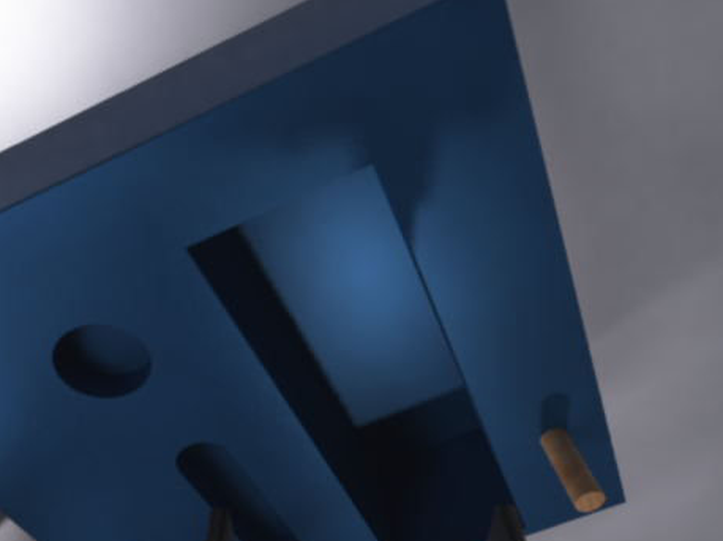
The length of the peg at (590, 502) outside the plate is 2.4 centimetres.
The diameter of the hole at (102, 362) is 2.5 centimetres.
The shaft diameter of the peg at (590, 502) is 0.9 centimetres.
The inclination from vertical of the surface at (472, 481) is 0 deg.
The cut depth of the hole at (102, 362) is 1.0 centimetres.
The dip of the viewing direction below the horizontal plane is 57 deg.
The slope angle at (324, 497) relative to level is 0 deg.
